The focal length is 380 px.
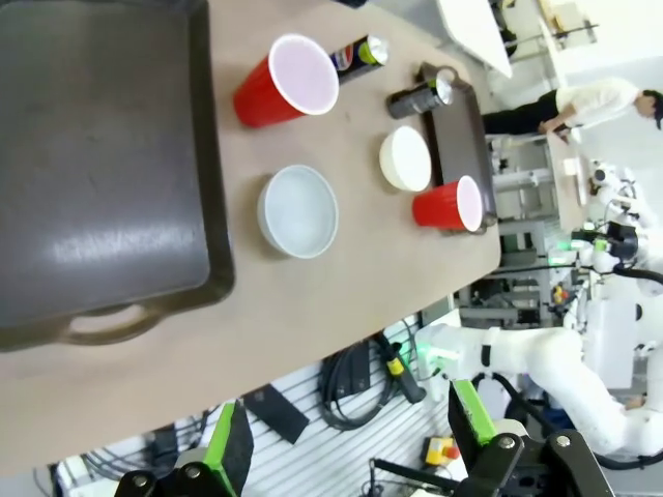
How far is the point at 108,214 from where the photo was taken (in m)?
0.344

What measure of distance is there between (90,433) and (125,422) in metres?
0.043

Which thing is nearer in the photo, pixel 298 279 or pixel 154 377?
pixel 154 377

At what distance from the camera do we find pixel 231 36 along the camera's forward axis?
18.02 inches

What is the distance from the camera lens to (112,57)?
0.335 metres

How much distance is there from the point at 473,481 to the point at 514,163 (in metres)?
3.396

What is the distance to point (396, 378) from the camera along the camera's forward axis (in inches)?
37.66

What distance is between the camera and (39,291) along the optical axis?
0.941 feet

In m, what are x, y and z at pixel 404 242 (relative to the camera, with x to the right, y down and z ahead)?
(0.160, -0.027, 0.726)

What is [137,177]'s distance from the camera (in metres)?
0.369

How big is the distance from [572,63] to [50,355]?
413.7 centimetres

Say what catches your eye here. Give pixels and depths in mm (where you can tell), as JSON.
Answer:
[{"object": "red cup", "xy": [286, 80]}, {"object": "white bowl", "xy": [299, 210], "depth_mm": 505}, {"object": "dark can", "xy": [359, 55], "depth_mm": 479}]

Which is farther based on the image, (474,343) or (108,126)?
(474,343)

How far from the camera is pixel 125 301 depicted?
1.175ft

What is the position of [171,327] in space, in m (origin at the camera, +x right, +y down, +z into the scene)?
(-0.171, 0.080, 0.396)

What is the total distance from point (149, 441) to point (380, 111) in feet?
2.299

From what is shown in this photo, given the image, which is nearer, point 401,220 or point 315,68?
point 315,68

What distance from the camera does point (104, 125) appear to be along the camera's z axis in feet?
1.102
